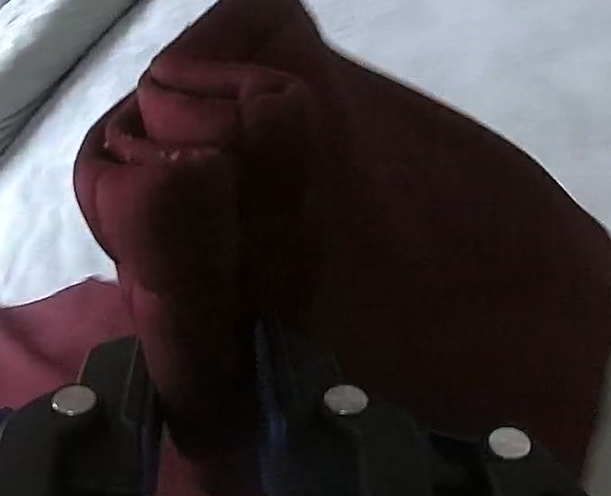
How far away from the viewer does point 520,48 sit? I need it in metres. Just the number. 0.347
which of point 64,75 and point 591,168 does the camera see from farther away point 64,75
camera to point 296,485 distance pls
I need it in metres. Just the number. 0.076
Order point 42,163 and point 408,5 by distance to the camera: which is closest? point 408,5
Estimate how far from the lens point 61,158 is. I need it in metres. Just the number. 0.663
